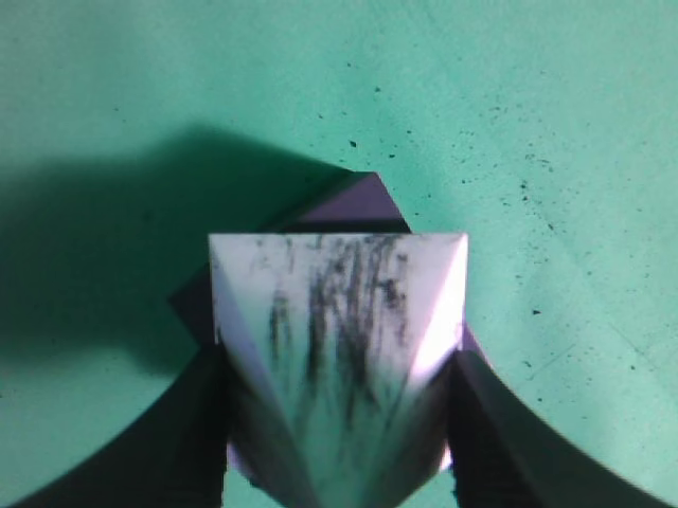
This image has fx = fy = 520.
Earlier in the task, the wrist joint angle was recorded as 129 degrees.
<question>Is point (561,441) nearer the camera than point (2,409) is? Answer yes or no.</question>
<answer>Yes.</answer>
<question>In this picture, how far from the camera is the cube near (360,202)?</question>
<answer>About 14.0 cm.</answer>
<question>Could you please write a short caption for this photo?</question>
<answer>A gripper's view of a pale, smudged object above a dark purple block on a green surface.</answer>
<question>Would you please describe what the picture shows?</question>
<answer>Two dark gripper fingers sit on either side of a whitish object with black smudges, with a dark purplish block behind it on a speckled green surface.</answer>
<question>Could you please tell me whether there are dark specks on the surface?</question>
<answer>Yes, there are.</answer>
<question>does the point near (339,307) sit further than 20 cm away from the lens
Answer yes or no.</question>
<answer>No.</answer>
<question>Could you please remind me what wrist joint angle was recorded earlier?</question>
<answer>The recorded wrist joint angle was 129 degrees.</answer>
